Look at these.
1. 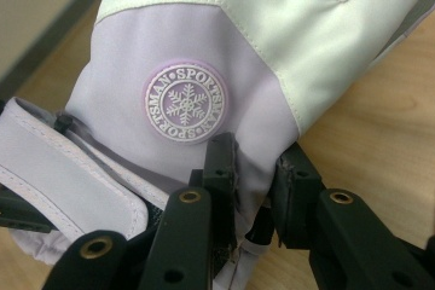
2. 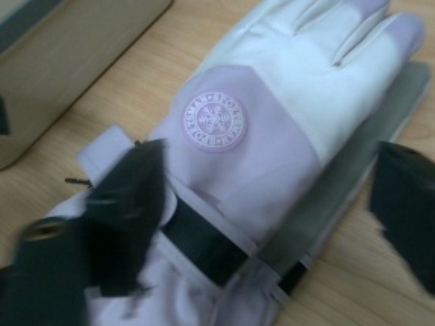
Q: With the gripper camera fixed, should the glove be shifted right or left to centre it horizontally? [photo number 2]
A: left
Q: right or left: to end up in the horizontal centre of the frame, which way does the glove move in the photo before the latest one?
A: right
